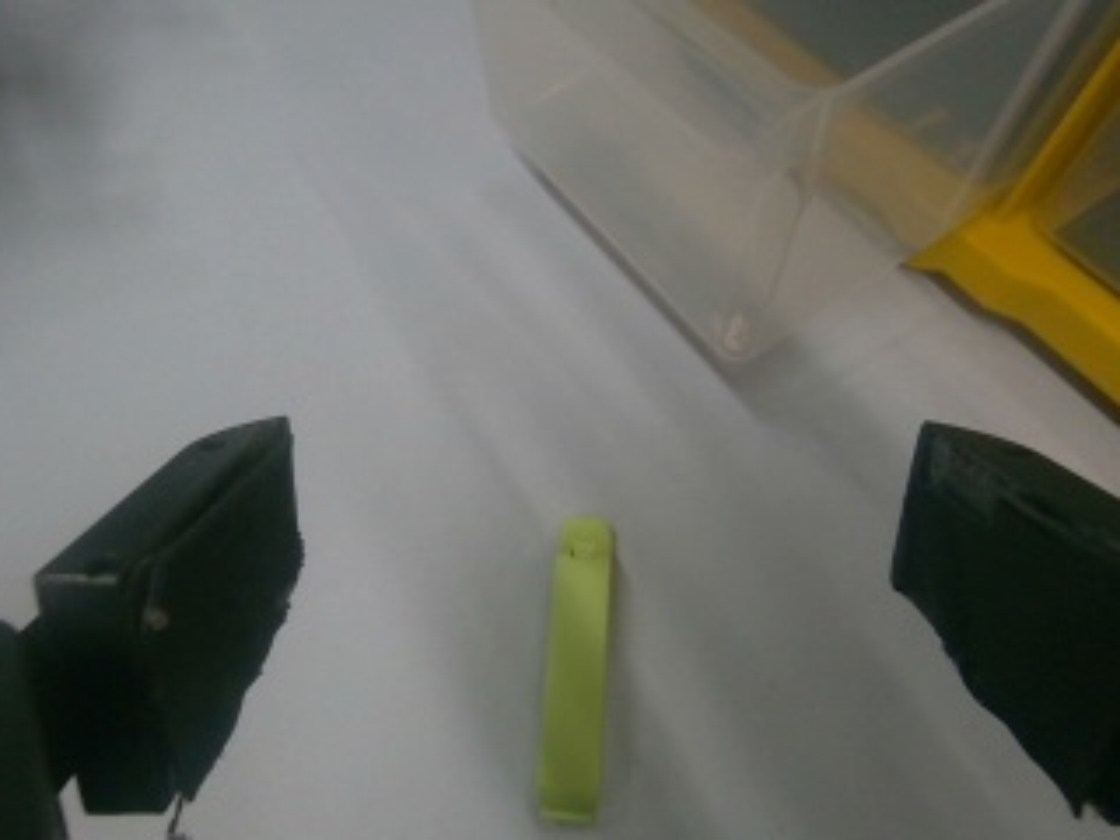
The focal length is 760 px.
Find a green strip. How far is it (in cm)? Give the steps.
Location: (568, 761)
Edge pixels: (547, 668), (603, 672)
Size in the image = sqrt((603 - 547)^2 + (672 - 668)^2) = 56 px
Actual size: about 1.2 cm
Depth = focal length * actual size / size in the image = 760 * 1.2 / 56 = 16.3 cm
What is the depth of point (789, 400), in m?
0.203
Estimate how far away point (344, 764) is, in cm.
16.8
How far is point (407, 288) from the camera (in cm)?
23.0
